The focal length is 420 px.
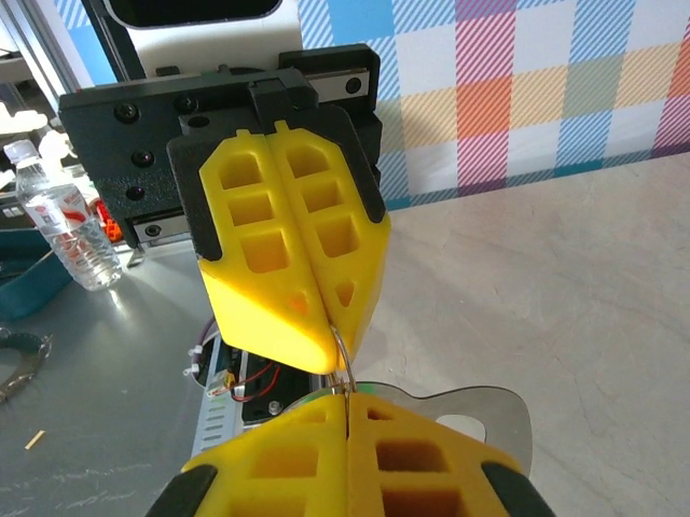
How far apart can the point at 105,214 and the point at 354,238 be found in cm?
84.6

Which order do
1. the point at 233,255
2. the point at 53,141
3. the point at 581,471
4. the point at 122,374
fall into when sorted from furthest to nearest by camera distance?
the point at 53,141 > the point at 122,374 > the point at 581,471 > the point at 233,255

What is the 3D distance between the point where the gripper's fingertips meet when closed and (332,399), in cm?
1.0

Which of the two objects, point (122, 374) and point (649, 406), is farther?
point (122, 374)

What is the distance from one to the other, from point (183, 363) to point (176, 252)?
26.1cm

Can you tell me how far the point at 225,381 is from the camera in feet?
1.490

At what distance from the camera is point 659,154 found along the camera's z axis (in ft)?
2.471

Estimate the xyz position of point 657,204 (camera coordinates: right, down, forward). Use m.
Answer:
(0.444, -0.078, 0.587)

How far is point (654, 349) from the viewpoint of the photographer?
404 mm

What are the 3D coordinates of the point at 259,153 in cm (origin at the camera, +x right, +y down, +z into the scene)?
(-2.1, -2.8, 11.0)

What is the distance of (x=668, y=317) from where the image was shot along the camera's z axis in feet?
1.415

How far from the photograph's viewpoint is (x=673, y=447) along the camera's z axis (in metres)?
0.331

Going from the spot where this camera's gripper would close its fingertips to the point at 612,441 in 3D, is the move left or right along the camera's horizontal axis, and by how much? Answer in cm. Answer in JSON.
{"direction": "right", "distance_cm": 22.1}

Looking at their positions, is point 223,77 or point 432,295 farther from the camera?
point 432,295

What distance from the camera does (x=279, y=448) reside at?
0.071m

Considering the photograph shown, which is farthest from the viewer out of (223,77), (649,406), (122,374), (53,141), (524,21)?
(53,141)

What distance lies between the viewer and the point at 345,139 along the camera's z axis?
119mm

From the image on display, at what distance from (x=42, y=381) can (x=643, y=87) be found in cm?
96.8

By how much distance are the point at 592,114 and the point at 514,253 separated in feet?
1.089

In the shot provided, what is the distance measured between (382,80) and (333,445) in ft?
2.102

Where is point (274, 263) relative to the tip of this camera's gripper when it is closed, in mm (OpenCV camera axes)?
(-18, -34, 13)

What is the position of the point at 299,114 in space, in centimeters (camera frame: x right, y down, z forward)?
(-1.2, -4.1, 12.0)

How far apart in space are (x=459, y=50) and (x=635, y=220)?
0.343m

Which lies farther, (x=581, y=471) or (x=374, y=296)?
(x=581, y=471)

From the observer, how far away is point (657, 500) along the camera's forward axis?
30.5 centimetres

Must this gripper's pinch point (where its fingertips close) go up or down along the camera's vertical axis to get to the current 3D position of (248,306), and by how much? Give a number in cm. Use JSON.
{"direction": "up", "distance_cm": 2.4}

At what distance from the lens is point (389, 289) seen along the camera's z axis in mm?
541
